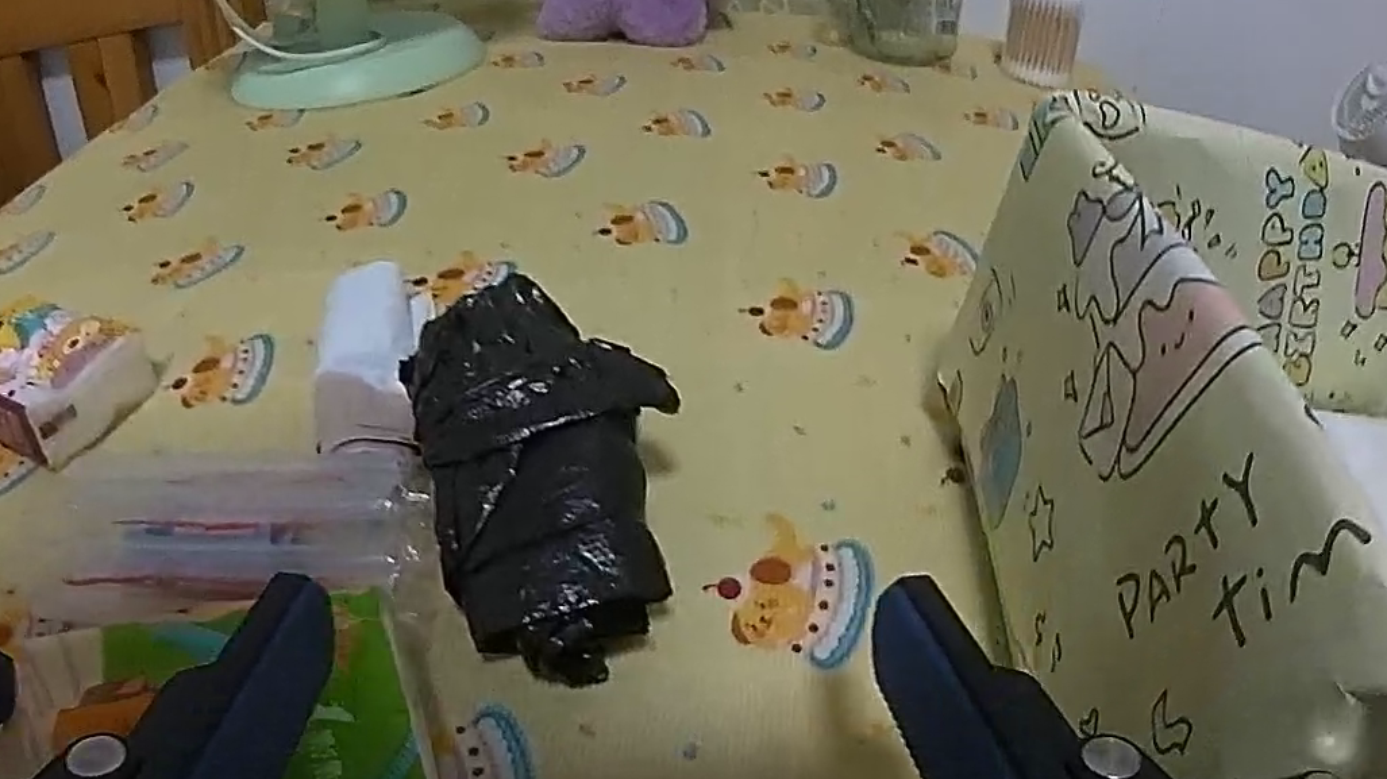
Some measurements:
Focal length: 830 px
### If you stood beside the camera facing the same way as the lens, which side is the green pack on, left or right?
left

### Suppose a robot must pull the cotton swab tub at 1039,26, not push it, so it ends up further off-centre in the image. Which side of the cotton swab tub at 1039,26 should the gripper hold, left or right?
right

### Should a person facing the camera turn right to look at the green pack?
yes

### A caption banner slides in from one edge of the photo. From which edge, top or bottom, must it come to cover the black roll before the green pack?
top

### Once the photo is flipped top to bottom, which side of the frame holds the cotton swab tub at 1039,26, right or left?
right

